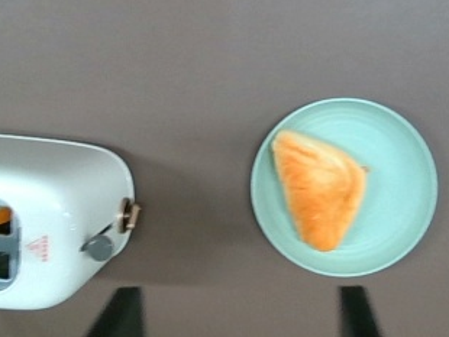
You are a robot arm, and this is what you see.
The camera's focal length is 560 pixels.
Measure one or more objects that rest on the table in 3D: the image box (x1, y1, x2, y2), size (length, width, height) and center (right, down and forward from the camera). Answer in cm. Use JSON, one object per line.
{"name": "light green plate", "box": [251, 98, 437, 276], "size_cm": [19.9, 19.6, 1.6], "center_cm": [13.3, 2.1, 62.0]}

